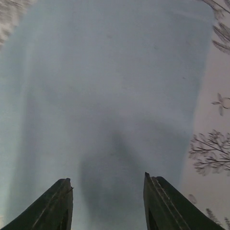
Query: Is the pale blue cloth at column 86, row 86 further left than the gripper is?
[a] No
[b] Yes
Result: [b]
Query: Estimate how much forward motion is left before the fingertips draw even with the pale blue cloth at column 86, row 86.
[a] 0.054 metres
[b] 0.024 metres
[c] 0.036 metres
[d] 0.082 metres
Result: [c]
